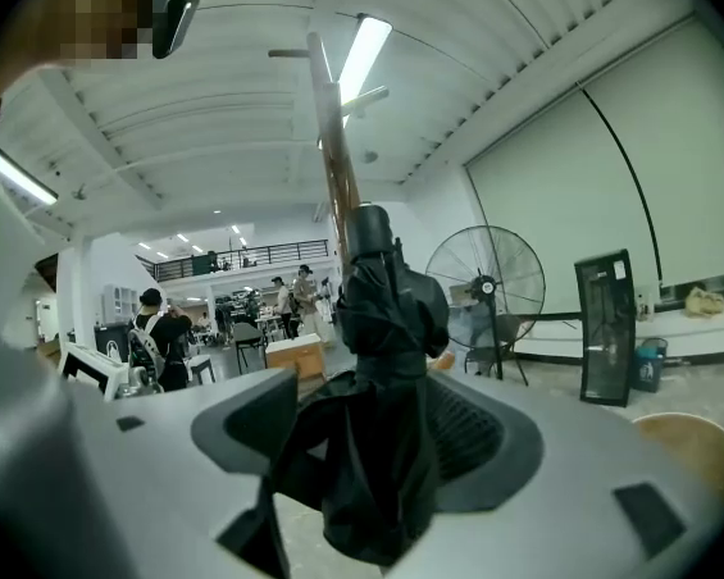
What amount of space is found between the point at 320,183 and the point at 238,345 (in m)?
2.848

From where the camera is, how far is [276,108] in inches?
48.48

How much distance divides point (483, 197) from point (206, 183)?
3733 millimetres

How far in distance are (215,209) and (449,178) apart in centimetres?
337.0

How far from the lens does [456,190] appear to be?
2326 mm

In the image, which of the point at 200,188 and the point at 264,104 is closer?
the point at 264,104

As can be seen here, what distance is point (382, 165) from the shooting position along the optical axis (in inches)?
100.52

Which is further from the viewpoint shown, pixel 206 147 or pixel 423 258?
pixel 423 258

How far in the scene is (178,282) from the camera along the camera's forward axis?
493.7 centimetres

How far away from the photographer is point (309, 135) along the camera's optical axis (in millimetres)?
1629

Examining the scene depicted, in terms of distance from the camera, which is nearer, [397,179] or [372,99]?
[372,99]

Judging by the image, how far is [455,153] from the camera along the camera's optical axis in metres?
2.103

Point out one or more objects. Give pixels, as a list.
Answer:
- umbrella [379,332]

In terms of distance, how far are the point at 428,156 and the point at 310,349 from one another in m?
3.142

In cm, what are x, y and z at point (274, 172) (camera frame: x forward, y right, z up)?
(215.9, -116.3, 154.6)

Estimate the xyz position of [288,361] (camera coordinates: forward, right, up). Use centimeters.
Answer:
(200.7, -80.0, -80.9)

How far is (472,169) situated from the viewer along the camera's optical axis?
7.182 feet

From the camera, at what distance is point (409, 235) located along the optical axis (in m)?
3.487
